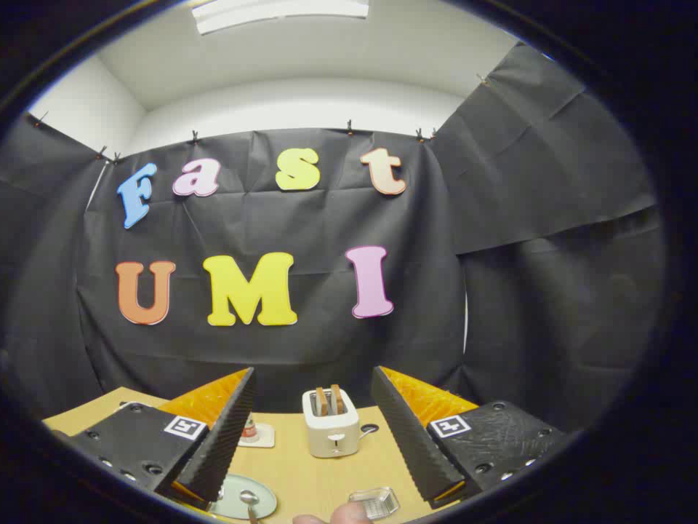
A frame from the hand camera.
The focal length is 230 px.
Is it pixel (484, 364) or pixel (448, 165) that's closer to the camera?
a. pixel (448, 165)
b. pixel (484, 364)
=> b
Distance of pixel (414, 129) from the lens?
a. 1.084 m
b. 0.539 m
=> a
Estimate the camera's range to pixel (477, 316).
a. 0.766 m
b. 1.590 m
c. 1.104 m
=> a
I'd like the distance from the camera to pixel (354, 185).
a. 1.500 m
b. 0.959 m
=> b
